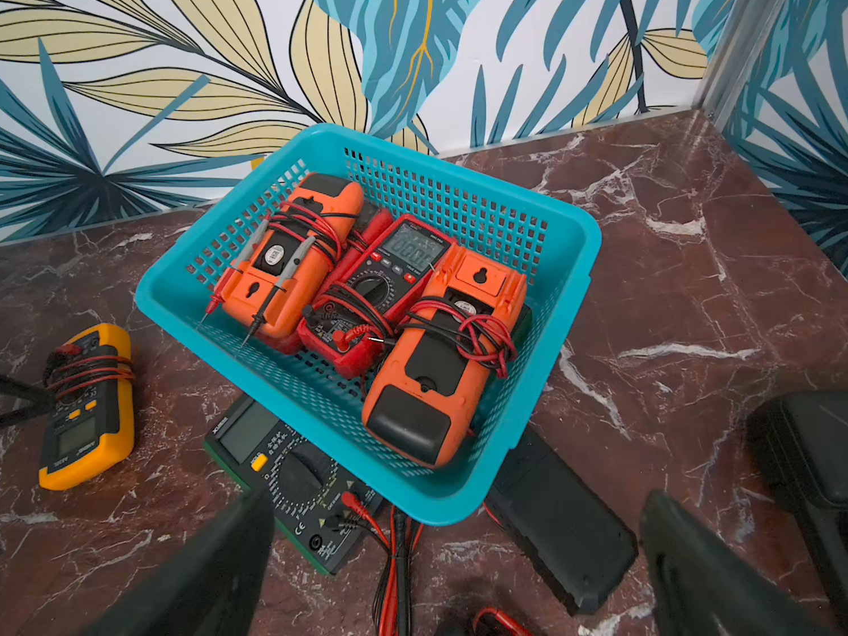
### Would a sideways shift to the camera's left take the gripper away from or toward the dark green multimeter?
Toward

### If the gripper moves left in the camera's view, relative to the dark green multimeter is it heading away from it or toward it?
Toward it

